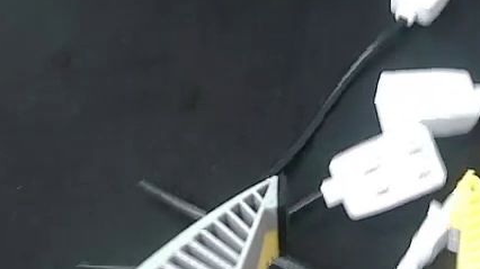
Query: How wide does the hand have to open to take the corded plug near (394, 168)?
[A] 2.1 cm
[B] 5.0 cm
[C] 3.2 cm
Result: C
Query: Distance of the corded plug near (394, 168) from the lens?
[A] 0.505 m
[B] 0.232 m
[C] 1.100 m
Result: B
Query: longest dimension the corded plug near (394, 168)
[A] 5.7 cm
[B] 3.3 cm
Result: A
